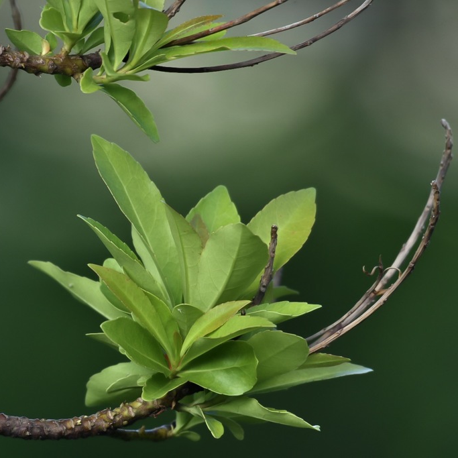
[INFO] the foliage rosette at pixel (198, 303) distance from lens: 15.4 inches.
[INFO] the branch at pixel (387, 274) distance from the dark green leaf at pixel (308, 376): 2.1 inches.
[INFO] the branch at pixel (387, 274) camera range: 16.0 inches.
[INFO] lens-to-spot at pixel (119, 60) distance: 15.1 inches.
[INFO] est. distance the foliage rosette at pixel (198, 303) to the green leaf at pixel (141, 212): 1.7 inches.
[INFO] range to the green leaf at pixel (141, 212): 15.5 inches.
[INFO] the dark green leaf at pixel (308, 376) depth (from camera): 15.8 inches.
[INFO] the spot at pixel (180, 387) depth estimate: 15.7 inches.
